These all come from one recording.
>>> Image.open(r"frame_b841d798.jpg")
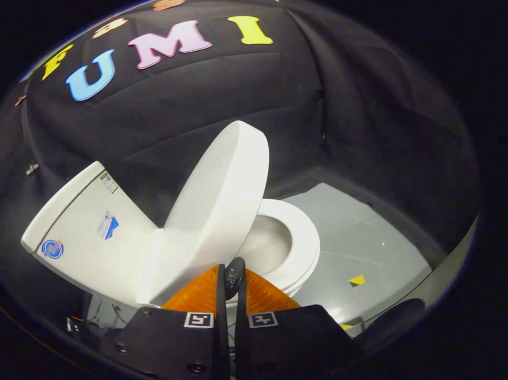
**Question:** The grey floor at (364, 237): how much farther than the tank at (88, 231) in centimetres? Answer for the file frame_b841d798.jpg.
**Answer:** About 28.6 centimeters

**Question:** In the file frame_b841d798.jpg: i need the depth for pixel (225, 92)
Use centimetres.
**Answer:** About 61.1 centimeters

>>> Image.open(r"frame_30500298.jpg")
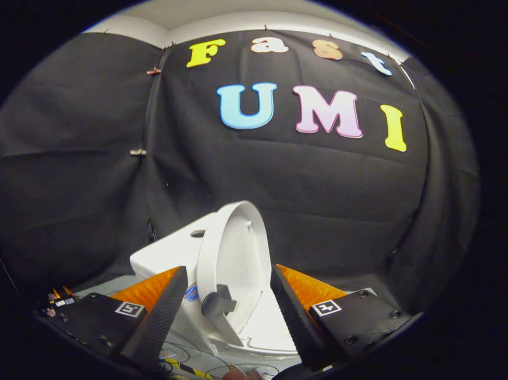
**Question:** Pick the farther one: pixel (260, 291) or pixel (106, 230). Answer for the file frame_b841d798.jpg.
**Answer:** Pixel (106, 230)

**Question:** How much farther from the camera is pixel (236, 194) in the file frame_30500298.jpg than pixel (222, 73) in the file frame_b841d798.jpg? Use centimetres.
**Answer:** 33.5 centimeters

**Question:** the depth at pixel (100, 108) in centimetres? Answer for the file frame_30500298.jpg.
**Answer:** About 56.8 centimeters

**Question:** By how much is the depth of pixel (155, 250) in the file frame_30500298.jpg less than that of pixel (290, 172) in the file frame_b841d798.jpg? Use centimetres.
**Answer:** 66.2 centimeters

